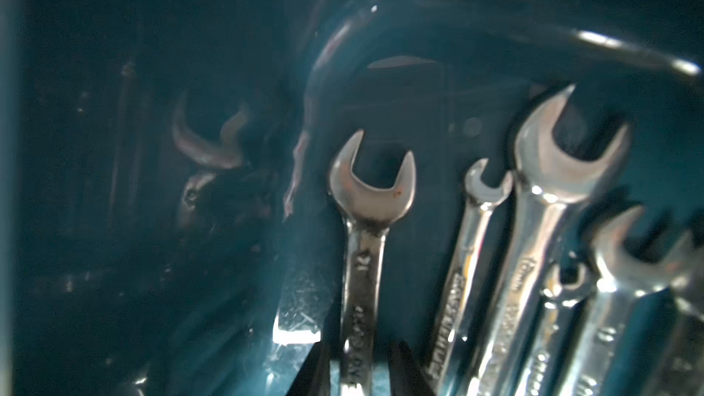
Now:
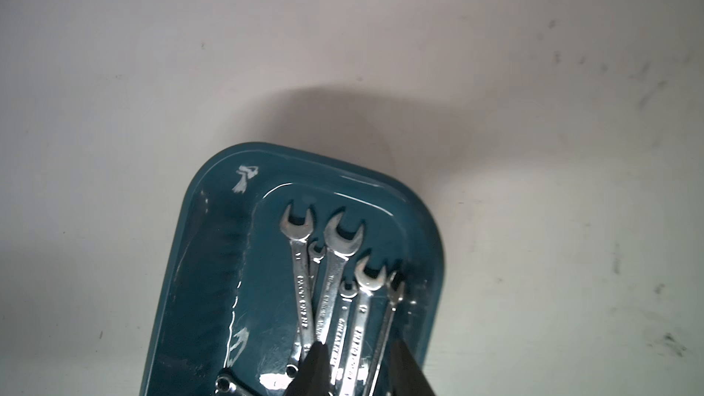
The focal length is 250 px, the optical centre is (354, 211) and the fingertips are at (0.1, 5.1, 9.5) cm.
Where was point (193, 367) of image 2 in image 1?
out of view
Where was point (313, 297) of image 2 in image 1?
[470, 302]
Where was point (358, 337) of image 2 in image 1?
out of view
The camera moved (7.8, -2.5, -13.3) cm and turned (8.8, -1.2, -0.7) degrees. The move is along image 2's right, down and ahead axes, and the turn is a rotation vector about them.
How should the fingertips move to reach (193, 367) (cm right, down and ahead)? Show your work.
Same point in image 1: out of view, so can't triangulate
Depth ≈ 19.4 cm
Right of the camera ≈ -12.5 cm
Down from the camera ≈ 11.3 cm
From the fingertips = (right, down, depth) − fingertips = (-12.5, 11.3, 19.4) − (0.1, 5.1, 9.5) = (-12.6, 6.2, 9.9) cm
Is that point where the fingertips would close? no
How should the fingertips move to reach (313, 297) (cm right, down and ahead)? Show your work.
Same point in image 1: (470, 302)
Lens distortion: small
Without the rotation = (470, 302) rotated by (-8.8, 1.2, 0.7) degrees = (484, 351)
Shift in x = 484 − 313 = 171 px
Pixels from centre = 484 − 354 = 130 px
Depth = (focal length × move right − pixels from centre × move ahead) / shift = (250 × 7.8 − 130 × (-13.3)) / 171 = (1950 − (-1729)) / 171 = 3679 / 171 = 21.5 cm
Right of the camera ≈ -3.5 cm
Down from the camera ≈ 6.9 cm
From the fingertips = (right, down, depth) − fingertips = (-3.5, 6.9, 21.5) − (0.1, 5.1, 9.5) = (-3.6, 1.8, 12.0) cm
Is that point where the fingertips would close? no
